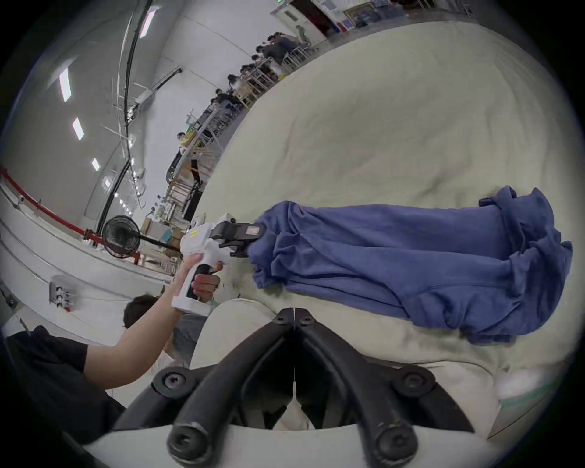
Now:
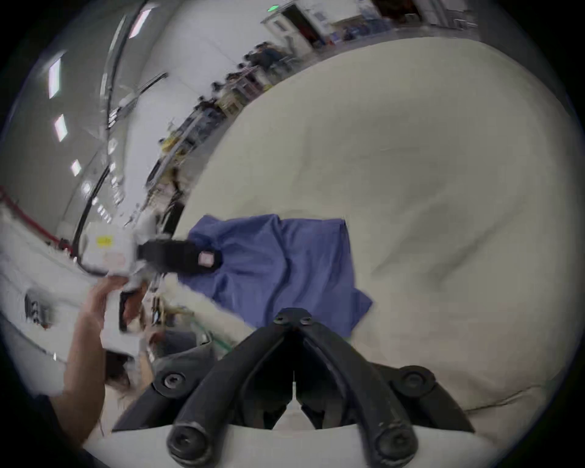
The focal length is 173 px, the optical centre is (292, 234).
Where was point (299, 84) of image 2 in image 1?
[297, 82]
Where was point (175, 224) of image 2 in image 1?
[193, 212]
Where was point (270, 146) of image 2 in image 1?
[266, 140]
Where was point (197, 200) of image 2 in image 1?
[213, 186]
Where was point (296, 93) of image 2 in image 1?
[293, 91]
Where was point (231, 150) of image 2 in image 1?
[241, 143]
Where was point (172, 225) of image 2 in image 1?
[191, 213]
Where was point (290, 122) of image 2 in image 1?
[283, 119]
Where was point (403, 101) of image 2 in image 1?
[362, 94]
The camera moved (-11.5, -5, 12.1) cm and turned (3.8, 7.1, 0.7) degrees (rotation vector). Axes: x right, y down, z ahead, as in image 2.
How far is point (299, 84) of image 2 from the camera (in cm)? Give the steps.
Match in image 1: (297, 82)
Lens distortion: too large to triangulate
Depth by eye ≈ 69.5 cm
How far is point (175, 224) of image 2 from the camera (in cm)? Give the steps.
Match in image 1: (193, 212)
Lens distortion: too large to triangulate
Depth by eye ≈ 154.6 cm
